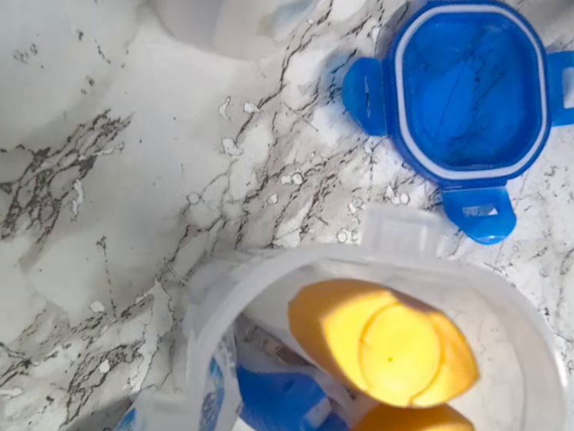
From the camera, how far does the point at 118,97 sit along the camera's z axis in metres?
0.21

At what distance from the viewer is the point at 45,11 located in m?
0.20

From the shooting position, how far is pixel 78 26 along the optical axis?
206 mm

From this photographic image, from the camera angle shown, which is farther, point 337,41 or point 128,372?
point 337,41

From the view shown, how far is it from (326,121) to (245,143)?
0.125 feet

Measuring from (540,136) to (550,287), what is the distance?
6.8cm

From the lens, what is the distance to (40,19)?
0.20m

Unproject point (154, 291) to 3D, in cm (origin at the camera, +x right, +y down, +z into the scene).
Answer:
(-5.5, 2.9, 21.4)

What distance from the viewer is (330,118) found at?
0.24 meters

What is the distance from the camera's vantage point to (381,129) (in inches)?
9.32

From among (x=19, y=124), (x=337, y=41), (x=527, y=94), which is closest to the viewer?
(x=19, y=124)

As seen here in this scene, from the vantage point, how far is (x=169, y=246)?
21.6 cm

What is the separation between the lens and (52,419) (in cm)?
20.2

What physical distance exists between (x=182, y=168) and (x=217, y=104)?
0.03m

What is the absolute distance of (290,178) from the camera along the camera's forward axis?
0.759ft

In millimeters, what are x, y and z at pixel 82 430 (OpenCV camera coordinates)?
(-83, 81, 205)

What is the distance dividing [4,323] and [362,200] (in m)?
0.16

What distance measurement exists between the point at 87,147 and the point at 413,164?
141 mm

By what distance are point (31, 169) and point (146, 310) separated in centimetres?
7.1

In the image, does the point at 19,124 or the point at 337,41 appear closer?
the point at 19,124

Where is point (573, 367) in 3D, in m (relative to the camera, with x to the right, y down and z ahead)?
(0.136, 0.069, 0.269)

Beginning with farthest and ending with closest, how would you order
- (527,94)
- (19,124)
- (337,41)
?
(527,94)
(337,41)
(19,124)
